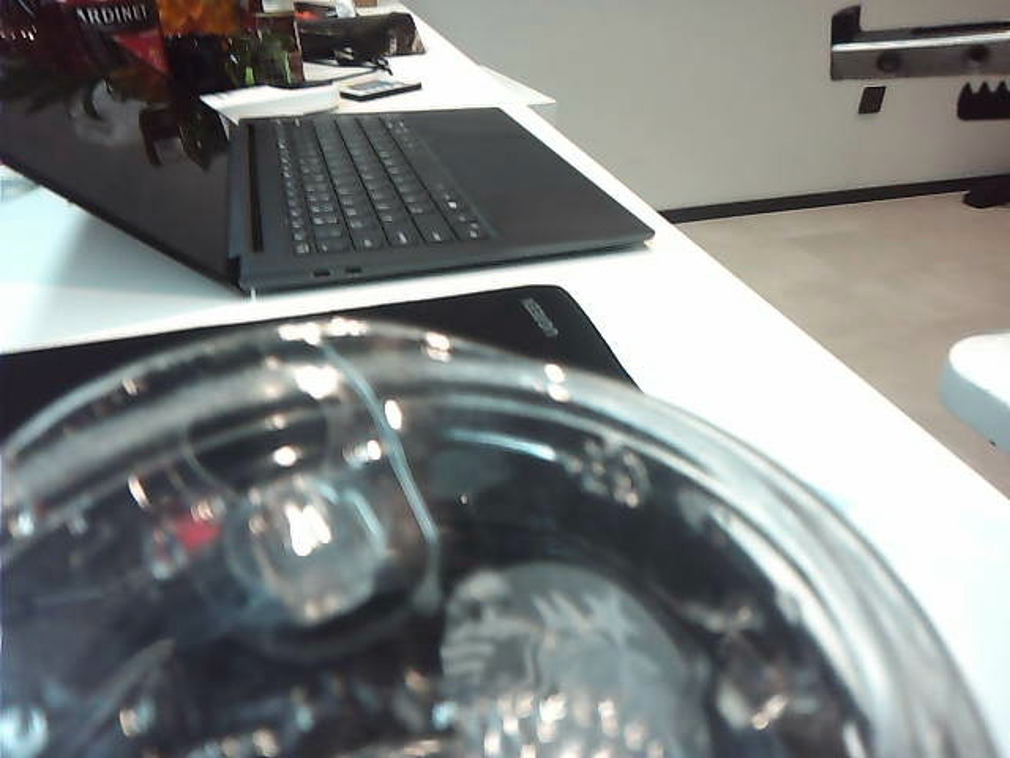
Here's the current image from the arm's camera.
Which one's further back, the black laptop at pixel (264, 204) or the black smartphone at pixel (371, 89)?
That would be the black smartphone.
